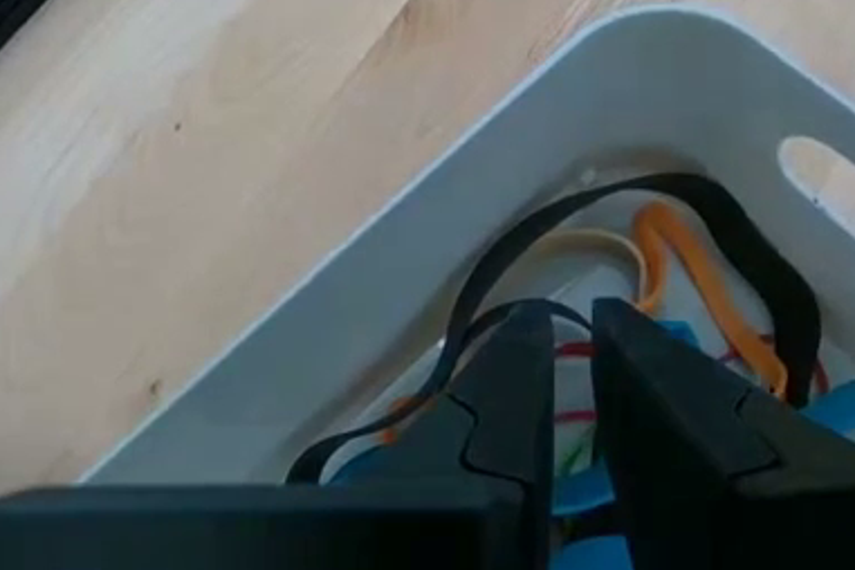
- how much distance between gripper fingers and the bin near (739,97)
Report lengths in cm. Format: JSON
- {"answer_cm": 6.8}
